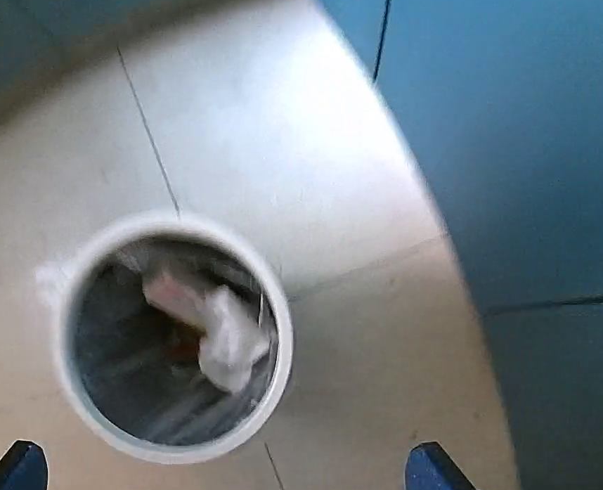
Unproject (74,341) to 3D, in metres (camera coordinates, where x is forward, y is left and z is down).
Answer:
(0.395, 0.232, 0.094)

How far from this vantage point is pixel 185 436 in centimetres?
38.3

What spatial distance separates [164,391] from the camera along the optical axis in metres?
0.475

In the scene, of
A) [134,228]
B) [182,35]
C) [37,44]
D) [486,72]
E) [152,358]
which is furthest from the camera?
[182,35]

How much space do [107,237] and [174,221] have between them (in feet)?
0.236

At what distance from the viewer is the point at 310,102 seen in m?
0.700

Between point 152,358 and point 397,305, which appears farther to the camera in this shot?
point 397,305

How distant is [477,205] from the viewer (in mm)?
452

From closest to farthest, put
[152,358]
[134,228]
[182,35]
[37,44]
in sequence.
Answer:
[134,228] < [152,358] < [37,44] < [182,35]

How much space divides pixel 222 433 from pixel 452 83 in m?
0.400

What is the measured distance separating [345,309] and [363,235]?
0.115m

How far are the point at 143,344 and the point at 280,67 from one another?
20.09 inches

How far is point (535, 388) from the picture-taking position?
0.440 metres

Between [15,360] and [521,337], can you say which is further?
[15,360]

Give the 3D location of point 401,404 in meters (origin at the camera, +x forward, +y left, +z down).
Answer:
(0.605, -0.155, 0.229)

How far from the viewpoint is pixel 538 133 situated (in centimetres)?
28.9

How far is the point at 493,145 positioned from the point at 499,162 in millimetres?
16

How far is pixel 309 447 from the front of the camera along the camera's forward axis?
0.599 m

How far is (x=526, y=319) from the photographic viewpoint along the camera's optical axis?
1.387 ft

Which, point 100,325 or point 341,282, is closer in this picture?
point 100,325

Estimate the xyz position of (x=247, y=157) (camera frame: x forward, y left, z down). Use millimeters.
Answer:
(691, 84, -143)

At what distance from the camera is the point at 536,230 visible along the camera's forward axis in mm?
346

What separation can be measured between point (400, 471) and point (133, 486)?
43.5 cm
